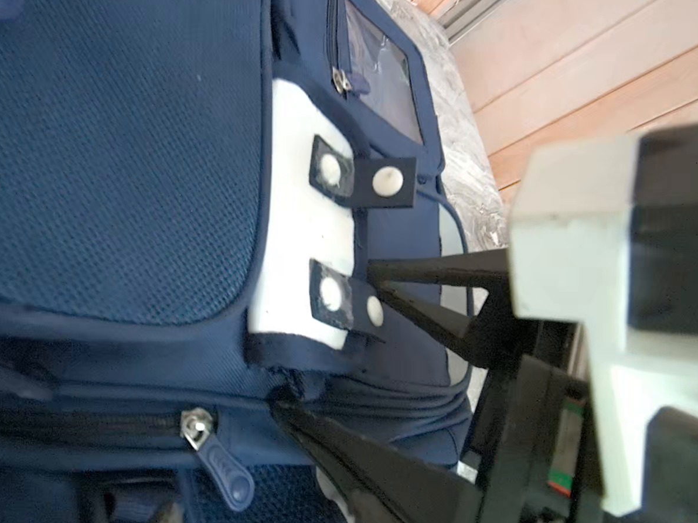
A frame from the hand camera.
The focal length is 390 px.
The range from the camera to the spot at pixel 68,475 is 10.1 cm.
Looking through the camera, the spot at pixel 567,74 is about 65.4 cm away.
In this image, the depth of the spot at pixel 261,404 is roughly 14.9 cm.
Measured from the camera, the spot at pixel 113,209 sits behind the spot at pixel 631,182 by 2.1 cm.
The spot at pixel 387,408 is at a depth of 20.6 cm.
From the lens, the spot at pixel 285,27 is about 19.5 cm away.
